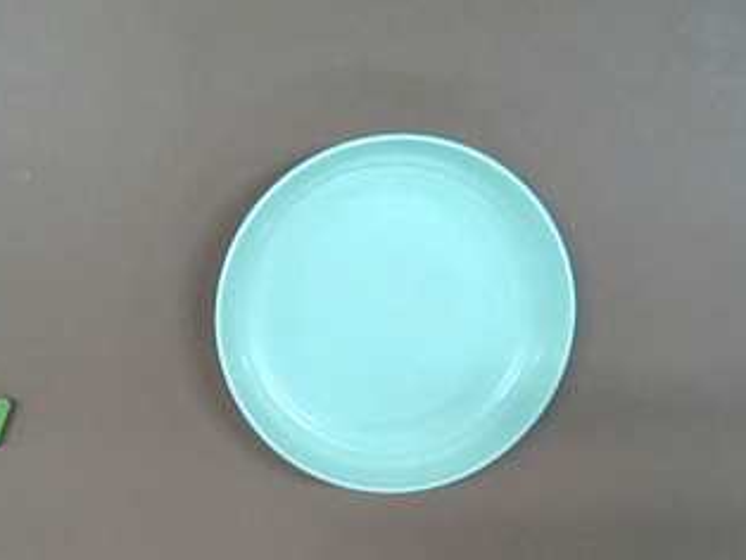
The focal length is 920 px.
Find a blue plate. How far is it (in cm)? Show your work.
Position in the image: (397, 281)
Opposite edges: (217, 314), (573, 314)
Apparent size = 573 − 217 = 356 px
Real size ≈ 19.7 cm
Distance from the camera = focal length × real size ÷ apparent size = 920 × 19.7 ÷ 356 = 50.9 cm
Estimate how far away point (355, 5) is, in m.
0.490
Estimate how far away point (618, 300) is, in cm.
53.1
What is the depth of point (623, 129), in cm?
50.7
